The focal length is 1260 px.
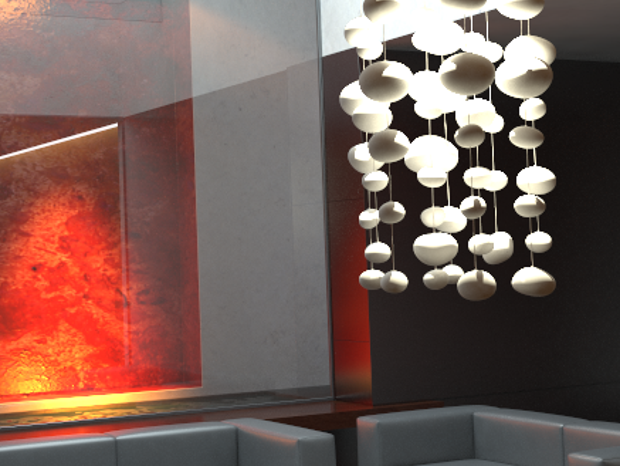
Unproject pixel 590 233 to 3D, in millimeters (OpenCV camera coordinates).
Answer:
(2064, 1, 9577)

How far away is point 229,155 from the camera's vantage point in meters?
8.53

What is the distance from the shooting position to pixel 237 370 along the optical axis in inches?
335

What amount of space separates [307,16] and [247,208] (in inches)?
57.2

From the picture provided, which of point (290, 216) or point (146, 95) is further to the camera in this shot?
point (290, 216)

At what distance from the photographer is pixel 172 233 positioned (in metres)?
8.28

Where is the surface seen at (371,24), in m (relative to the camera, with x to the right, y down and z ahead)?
(0.19, -0.64, 3.92)

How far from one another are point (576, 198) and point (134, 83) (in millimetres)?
3461

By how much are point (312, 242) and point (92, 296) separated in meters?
1.70

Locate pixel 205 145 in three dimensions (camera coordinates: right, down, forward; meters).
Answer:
(-0.71, -0.59, 8.43)

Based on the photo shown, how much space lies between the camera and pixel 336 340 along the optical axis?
29.0ft

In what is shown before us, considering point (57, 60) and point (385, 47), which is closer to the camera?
point (57, 60)

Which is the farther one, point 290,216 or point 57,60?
point 290,216

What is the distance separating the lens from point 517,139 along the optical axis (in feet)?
11.8

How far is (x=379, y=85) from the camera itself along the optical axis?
3508 millimetres

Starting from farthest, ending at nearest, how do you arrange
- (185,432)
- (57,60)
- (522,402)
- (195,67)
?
(522,402) → (195,67) → (57,60) → (185,432)

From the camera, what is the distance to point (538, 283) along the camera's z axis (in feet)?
11.7

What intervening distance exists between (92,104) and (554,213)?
352 centimetres

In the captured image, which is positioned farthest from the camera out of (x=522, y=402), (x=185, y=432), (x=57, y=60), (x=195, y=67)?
(x=522, y=402)

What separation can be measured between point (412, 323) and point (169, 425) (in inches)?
85.4

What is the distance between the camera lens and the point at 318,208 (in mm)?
8889

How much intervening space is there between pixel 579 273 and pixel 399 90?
6.26 meters

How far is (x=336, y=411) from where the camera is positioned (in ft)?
27.2
